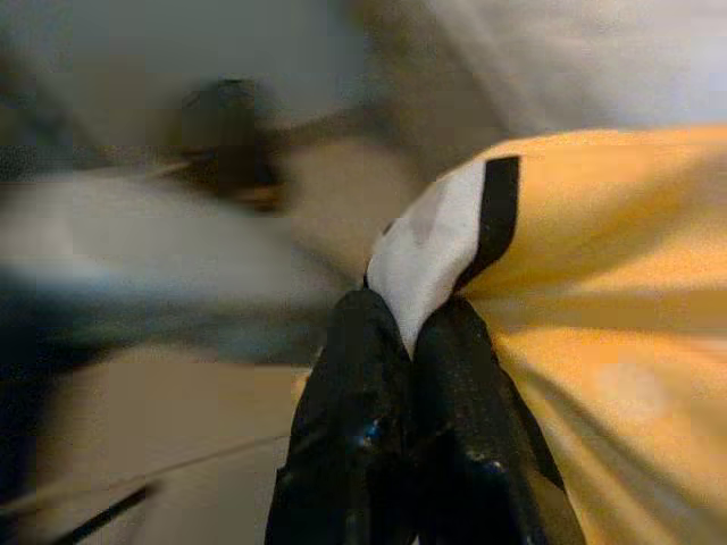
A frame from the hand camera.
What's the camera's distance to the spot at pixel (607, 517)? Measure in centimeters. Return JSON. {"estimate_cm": 7.9}
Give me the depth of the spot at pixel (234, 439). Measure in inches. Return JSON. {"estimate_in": 32.7}
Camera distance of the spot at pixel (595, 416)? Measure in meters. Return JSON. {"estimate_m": 0.079}
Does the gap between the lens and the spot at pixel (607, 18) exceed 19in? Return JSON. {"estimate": false}
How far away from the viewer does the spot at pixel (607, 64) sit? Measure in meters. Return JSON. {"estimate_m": 0.290}
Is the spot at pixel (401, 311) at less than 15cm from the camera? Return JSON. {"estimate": true}
